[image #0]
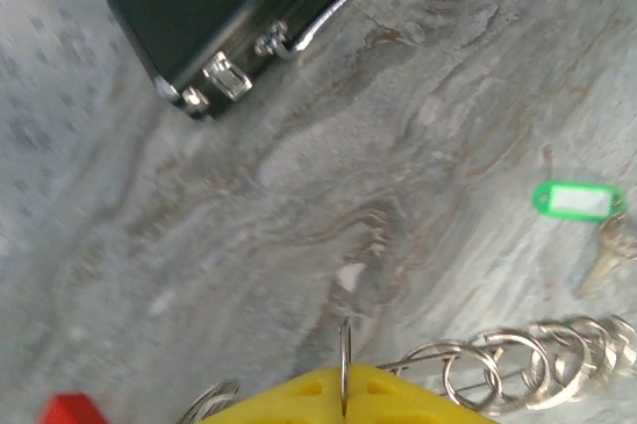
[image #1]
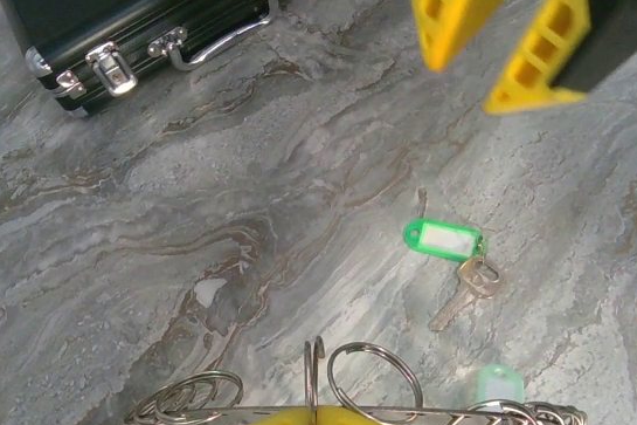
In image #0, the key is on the right.
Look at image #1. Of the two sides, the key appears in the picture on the right.
